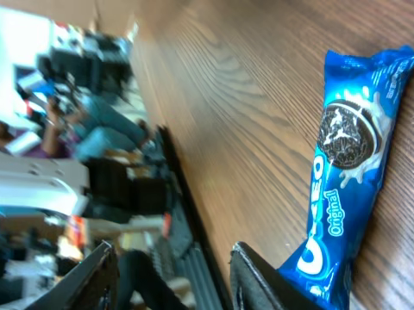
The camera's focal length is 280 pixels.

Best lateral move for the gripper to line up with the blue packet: right.
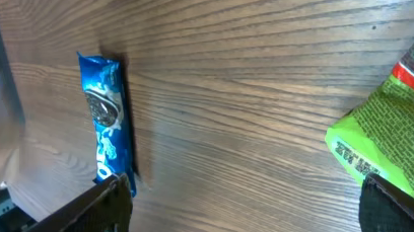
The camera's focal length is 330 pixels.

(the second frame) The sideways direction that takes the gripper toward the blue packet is left.
